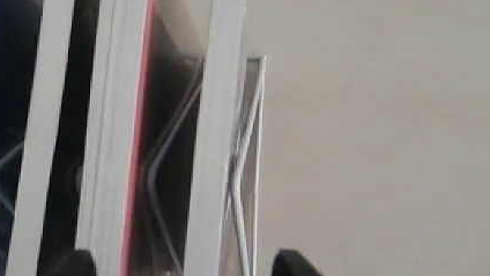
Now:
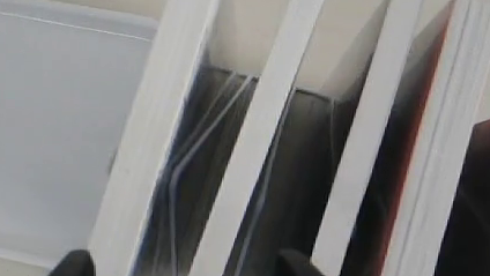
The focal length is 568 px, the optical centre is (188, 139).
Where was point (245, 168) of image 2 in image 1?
out of view
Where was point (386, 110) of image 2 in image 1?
[68, 55]
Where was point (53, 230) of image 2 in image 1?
out of view
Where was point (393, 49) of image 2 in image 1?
out of view
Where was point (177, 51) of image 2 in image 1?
out of view
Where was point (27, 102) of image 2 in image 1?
out of view
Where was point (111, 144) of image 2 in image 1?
out of view
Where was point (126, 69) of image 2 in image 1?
out of view
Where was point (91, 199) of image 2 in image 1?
out of view
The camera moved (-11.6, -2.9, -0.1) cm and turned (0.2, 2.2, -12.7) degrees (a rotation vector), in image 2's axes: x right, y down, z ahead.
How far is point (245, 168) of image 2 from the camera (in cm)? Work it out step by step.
In image 1: out of view, so can't triangulate
Depth by eye: about 21.0 cm
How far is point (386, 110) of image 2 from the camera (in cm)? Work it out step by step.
In image 1: (68, 55)
Lens distortion: small
With the camera's turn undone = (68, 55) rotated by (-0.2, -2.2, 12.7) degrees = (67, 29)
Disparity in x = 67 - 386 = -319 px
Pixels from centre = 67 - 188 = -121 px
Depth = (focal length * move right - pixels from centre * move ahead) / disparity = (568 * (-11.6) - (-121) * (-0.1)) / (-319) = (-6588.8 - 12.1) / (-319) = -6600.9 / (-319) = 20.7 cm
